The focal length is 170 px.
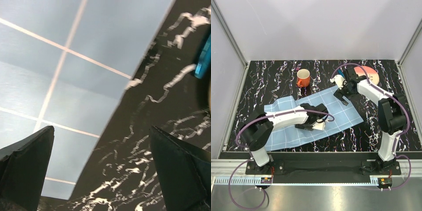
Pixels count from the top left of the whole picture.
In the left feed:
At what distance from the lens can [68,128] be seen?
202 mm

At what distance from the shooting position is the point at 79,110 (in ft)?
0.636

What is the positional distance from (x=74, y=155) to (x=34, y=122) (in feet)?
0.224

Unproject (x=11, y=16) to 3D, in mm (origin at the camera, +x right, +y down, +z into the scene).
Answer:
(-79, -75, 142)

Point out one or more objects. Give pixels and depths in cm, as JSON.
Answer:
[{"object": "mat", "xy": [26, 79], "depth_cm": 16.7}]

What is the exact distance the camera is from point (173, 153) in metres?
0.099

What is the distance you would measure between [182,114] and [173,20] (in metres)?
0.116

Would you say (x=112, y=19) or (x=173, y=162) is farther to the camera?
(x=112, y=19)

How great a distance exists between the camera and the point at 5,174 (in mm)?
75

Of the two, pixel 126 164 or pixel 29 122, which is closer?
pixel 29 122

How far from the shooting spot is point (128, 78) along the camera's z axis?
0.189 metres

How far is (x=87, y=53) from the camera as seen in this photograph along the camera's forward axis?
0.551 ft

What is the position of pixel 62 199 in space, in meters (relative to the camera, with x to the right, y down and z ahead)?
(-0.066, 0.143, 0.256)

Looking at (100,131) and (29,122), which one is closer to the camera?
(29,122)

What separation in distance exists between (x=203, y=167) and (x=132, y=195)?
0.810 feet

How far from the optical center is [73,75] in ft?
0.573

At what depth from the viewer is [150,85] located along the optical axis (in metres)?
0.199

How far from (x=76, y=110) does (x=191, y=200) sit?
5.53 inches
